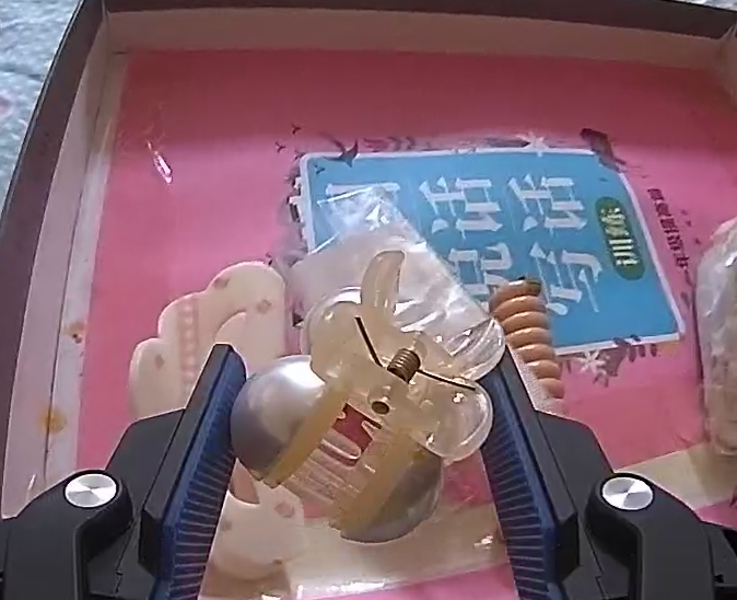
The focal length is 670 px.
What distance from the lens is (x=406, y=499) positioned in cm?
11.1

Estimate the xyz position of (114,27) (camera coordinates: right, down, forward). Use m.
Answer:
(-0.102, -0.105, 0.238)

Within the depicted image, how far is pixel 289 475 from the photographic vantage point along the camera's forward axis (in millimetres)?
104

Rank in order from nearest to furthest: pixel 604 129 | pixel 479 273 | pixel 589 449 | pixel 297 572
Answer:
pixel 589 449 → pixel 297 572 → pixel 479 273 → pixel 604 129

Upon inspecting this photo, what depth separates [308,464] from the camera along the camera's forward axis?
10.7 cm

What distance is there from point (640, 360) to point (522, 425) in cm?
12.2

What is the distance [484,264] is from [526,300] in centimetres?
2.7

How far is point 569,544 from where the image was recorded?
0.252ft

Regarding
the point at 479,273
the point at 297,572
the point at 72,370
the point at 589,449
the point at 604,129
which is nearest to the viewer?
the point at 589,449

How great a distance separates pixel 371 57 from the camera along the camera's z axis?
0.265 m

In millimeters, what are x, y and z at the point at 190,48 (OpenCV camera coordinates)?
(-72, -100, 253)

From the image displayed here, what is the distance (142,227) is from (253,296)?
0.208 feet

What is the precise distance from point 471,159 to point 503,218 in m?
0.028

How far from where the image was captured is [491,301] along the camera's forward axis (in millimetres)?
194

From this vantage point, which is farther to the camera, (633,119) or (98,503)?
(633,119)

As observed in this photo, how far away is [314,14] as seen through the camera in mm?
253

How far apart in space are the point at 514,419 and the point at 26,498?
0.389 ft

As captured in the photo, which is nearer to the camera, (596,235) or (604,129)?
(596,235)

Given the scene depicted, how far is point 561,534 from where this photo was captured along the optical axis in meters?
0.078

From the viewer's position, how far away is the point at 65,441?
0.165 m

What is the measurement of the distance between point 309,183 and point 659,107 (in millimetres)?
168

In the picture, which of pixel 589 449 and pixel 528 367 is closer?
pixel 589 449

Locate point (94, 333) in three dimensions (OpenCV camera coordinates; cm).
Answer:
(-7.9, 1.1, 18.4)
